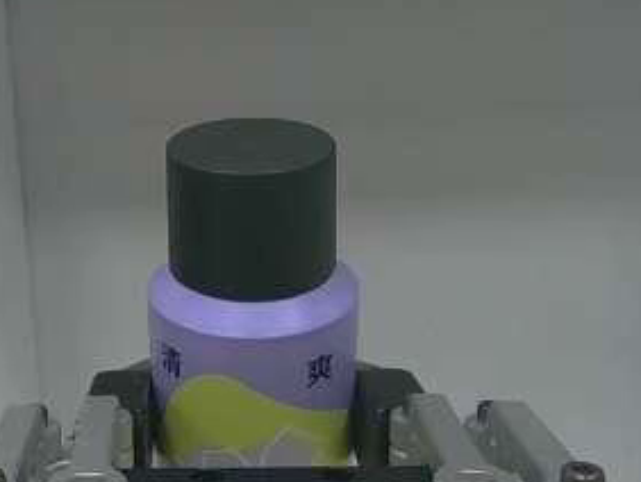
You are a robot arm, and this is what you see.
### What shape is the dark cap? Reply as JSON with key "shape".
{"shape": "cylinder"}

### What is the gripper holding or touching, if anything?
The gripper appears to be holding a purple bottle between its jaws.

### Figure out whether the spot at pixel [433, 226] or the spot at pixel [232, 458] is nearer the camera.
spot at pixel [232, 458]

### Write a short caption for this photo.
A purple bottle with a dark cap stands upright against a plain grey background.

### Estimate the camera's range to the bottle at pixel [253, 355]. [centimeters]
18.0

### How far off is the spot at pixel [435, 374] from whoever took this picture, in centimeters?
32.2

